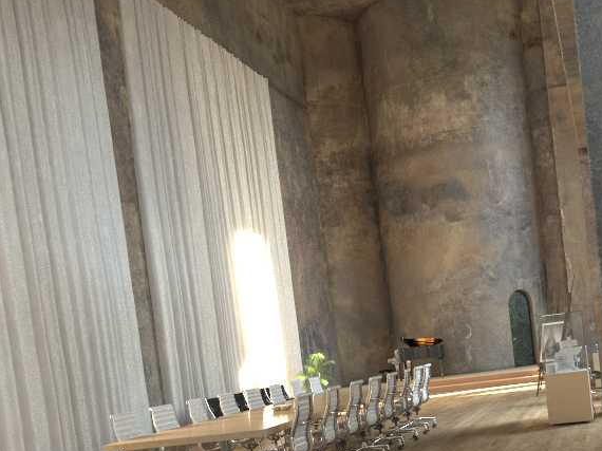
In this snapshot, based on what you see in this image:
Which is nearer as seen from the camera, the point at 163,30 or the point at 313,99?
the point at 163,30

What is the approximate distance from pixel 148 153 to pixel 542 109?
48.8ft

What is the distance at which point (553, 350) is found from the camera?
160ft

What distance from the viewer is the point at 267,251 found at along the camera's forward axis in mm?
23538

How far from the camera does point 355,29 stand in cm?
3090

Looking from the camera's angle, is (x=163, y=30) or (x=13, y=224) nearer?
(x=13, y=224)

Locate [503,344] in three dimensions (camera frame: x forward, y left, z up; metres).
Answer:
(26.91, -5.94, -3.42)

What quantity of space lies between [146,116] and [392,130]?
38.7ft

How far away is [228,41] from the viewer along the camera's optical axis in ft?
78.5

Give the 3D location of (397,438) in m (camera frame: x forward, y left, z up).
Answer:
(11.90, -1.25, -2.76)

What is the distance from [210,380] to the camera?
19.0m

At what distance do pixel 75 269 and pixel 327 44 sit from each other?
1665cm

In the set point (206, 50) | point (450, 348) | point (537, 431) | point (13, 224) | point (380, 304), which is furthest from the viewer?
point (380, 304)

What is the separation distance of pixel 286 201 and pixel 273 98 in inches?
108

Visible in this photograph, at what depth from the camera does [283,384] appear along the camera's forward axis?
68.5 ft

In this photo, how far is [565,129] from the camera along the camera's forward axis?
2042cm

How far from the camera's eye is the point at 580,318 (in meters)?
47.6

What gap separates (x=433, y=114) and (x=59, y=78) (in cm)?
1440

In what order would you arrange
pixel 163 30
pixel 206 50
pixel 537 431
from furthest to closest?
pixel 206 50, pixel 163 30, pixel 537 431

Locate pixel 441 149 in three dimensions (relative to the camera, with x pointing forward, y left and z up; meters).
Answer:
(27.81, -4.12, 2.18)

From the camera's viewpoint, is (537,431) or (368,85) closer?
(537,431)

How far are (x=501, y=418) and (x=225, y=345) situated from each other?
23.9ft

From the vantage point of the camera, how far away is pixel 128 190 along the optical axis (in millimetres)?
17643
